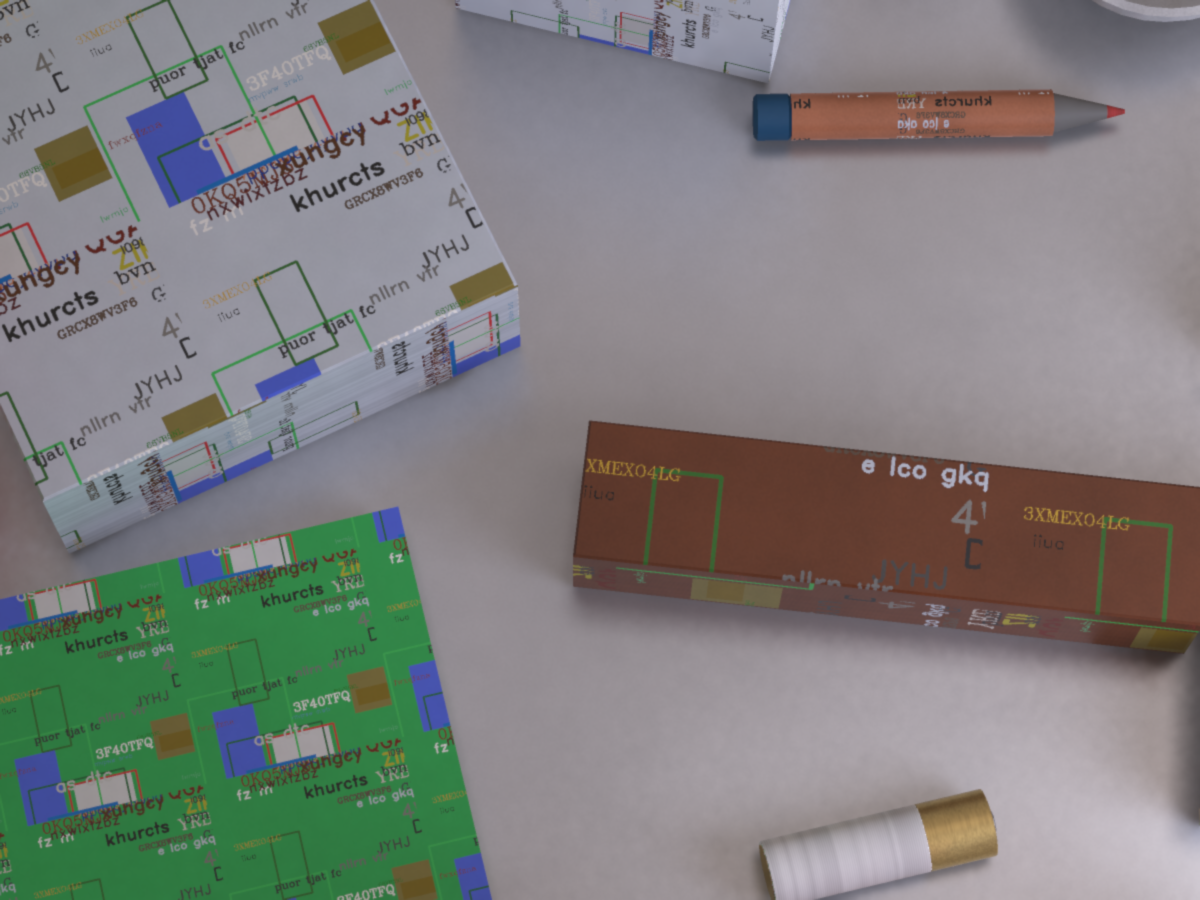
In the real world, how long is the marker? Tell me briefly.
close to 12.0 cm
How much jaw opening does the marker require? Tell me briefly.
Looks like 1.5 cm.
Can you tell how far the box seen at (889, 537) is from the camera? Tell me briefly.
115.3 cm or so.
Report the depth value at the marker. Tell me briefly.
Estimated at 121.7 cm.
